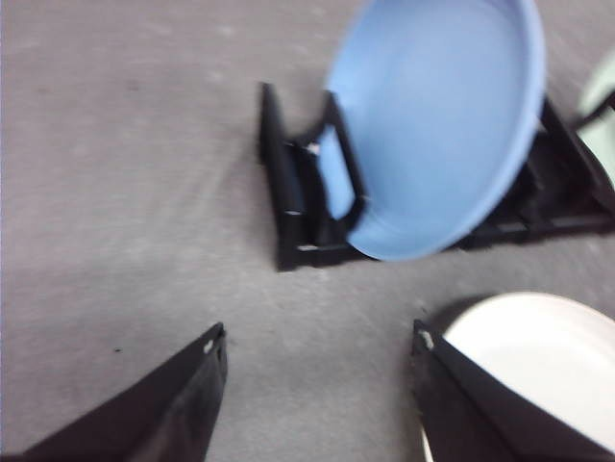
Seen from the camera, the spot at (209, 223) lies at a depth of 0.349 m.
Comparing how far the spot at (472, 423) and the spot at (442, 214) are from the camera, the farther is the spot at (442, 214).
Comparing the spot at (103, 299) and the spot at (182, 378), the more distant object is the spot at (103, 299).
From the lens, the spot at (118, 68) is about 0.424 m away.
Looking through the camera, the spot at (453, 391) is about 0.091 m away.
The 3D distance between the spot at (209, 223) and the spot at (118, 68) comes to 0.199 m.
